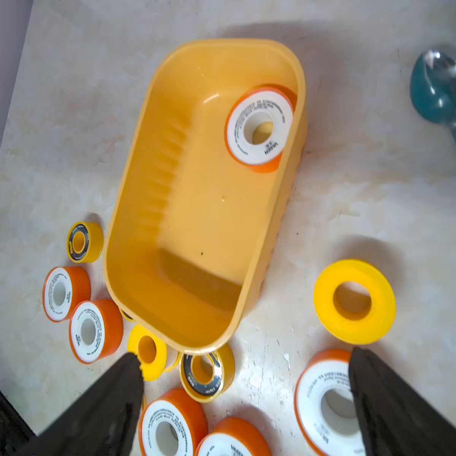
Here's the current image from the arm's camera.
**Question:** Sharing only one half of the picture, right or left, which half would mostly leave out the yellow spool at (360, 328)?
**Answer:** left

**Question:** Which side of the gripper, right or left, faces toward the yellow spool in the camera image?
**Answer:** right

